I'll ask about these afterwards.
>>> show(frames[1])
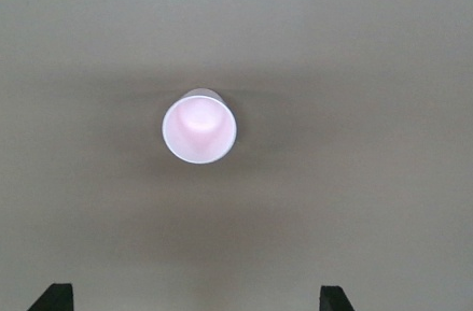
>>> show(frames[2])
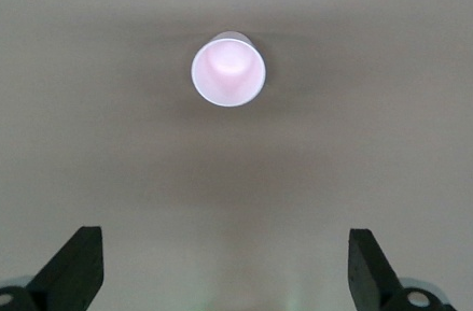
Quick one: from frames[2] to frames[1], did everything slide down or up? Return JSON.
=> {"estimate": "down"}
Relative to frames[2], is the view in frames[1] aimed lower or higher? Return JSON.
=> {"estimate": "higher"}
